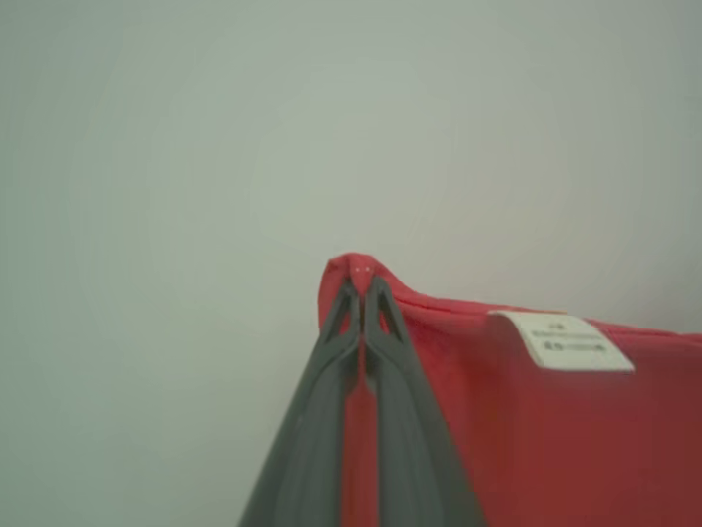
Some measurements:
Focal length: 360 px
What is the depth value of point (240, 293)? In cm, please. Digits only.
28.8
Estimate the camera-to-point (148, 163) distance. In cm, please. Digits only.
24.9
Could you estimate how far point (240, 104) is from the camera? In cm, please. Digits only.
26.9
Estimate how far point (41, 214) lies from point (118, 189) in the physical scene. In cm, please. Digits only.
5.3
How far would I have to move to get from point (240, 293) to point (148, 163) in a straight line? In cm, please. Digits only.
11.5
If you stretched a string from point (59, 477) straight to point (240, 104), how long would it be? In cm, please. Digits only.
29.6
